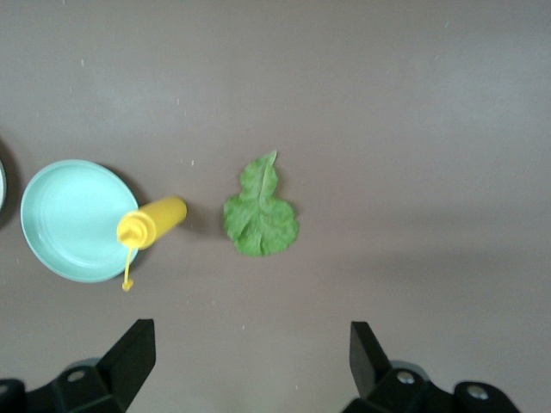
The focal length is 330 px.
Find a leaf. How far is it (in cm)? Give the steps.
Location: (261, 225)
Edges: (244, 170), (270, 253)
Span in the image = sqrt((270 - 244)**2 + (253 - 170)**2) = 87 px
Physical span ~ 14.1 cm
Distance from the camera = focal length * physical span / span in the image = 330 * 14.1 / 87 = 53.5 cm
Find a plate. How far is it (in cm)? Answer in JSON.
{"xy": [75, 202], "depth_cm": 54.5}
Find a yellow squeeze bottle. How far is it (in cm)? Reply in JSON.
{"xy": [146, 224], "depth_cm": 40.1}
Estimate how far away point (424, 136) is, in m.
0.506
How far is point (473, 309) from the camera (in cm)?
55.6
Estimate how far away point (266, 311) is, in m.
0.574
